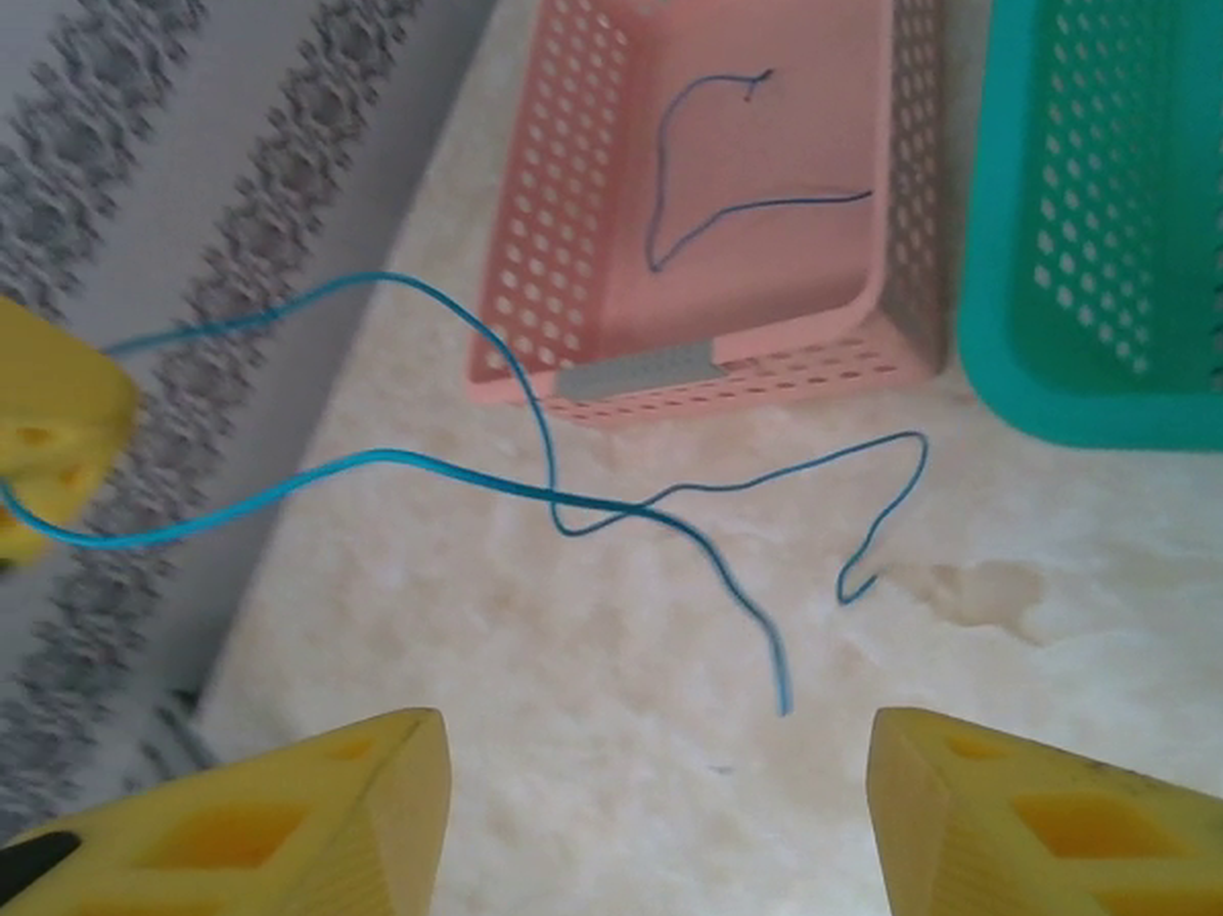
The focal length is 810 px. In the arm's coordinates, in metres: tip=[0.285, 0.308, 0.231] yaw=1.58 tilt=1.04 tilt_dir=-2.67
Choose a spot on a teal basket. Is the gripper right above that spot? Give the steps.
Teal basket: pixel (1138, 277)
Going straight down, the gripper lands at: (1077, 783)
Offset right in the image ≈ 0.056 m
Offset up in the image ≈ 0.150 m
Image right, in the arm's axes = (cos(yaw), sin(yaw)) = (cos(1.58), sin(1.58)) = (-0.009, 1.000)
Image up, in the arm's axes = (-sin(yaw), cos(yaw)) = (-1.000, -0.009)
Move = offset right * image right + offset up * image up = 0.056 * (-0.009, 1.000) + 0.150 * (-1.000, -0.009) = (-0.151, 0.055) m
New position = tip + move = (0.285, 0.308) + (-0.151, 0.055) = (0.134, 0.363) m
Length of the move = sqrt((-0.151)^2 + 0.055^2) = 0.161 m
Lined up (within 0.02 m)? 0.161 >= 0.02, so no
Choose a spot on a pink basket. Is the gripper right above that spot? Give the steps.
Pink basket: pixel (616, 334)
Going straight down, the gripper lands at: (1077, 783)
Offset right in the image ≈ -0.186 m
Offset up in the image ≈ 0.234 m
Image right, in the arm's axes = (cos(yaw), sin(yaw)) = (cos(1.58), sin(1.58)) = (-0.009, 1.000)
Image up, in the arm's axes = (-sin(yaw), cos(yaw)) = (-1.000, -0.009)
Move = offset right * image right + offset up * image up = -0.186 * (-0.009, 1.000) + 0.234 * (-1.000, -0.009) = (-0.232, -0.188) m
New position = tip + move = (0.285, 0.308) + (-0.232, -0.188) = (0.053, 0.120) m
Length of the move = sqrt((-0.232)^2 + (-0.188)^2) = 0.299 m
Lined up (within 0.02 m)? 0.299 >= 0.02, so no
